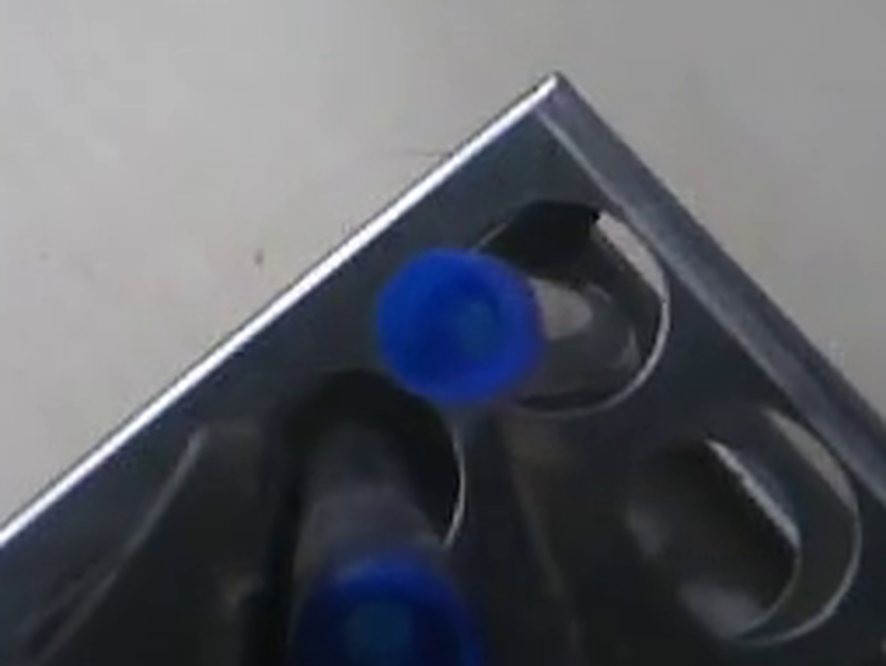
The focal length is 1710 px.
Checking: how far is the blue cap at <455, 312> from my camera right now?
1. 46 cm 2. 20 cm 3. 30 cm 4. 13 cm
4
